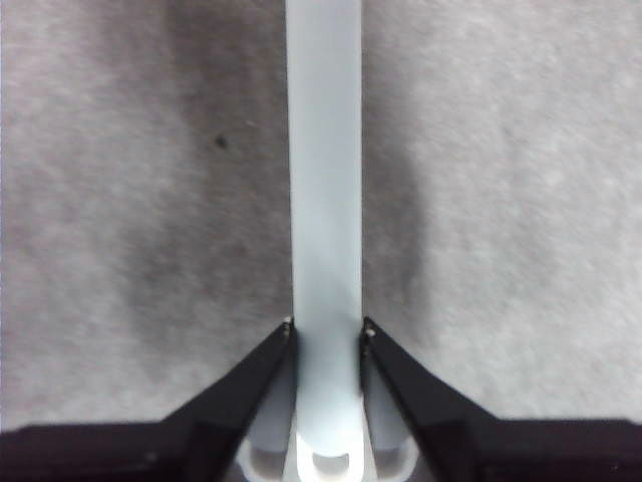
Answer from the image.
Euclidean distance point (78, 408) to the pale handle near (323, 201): 10cm
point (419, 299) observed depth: 16cm
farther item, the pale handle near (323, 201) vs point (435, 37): point (435, 37)
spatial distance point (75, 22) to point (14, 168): 5cm
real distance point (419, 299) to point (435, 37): 9cm
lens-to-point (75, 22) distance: 14cm
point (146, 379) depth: 14cm
